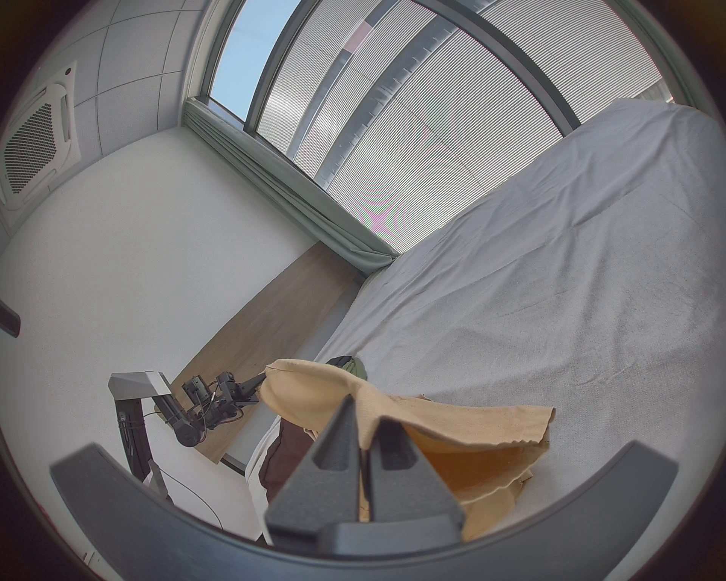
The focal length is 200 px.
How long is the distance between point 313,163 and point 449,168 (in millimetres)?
904

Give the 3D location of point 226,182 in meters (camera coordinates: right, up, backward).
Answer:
(-1.090, 0.868, -1.255)

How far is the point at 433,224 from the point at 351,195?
1.918 ft

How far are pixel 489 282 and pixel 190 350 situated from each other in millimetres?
1222

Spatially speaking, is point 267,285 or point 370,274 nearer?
point 267,285

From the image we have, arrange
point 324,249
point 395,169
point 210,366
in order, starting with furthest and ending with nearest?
point 324,249, point 395,169, point 210,366

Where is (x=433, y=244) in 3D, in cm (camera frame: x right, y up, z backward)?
(35.1, 23.2, -93.0)

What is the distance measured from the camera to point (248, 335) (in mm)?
933

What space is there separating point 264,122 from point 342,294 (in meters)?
1.514

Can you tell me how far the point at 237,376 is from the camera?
0.805 m

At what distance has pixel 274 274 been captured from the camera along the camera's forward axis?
1.192 meters

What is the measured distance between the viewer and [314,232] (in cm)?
135.2

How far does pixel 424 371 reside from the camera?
368 mm

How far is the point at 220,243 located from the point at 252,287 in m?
0.377

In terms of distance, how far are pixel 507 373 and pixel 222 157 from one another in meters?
2.251

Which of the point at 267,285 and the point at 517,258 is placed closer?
the point at 517,258

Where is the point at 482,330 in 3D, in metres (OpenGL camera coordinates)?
(0.220, -0.073, -0.323)

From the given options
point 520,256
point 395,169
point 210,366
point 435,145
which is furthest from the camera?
point 395,169

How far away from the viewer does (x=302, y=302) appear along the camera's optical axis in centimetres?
118.8

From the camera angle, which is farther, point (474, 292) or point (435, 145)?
point (435, 145)

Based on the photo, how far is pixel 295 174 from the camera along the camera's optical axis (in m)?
1.182

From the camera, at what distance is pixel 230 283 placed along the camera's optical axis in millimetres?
1010

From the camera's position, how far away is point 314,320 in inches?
46.45
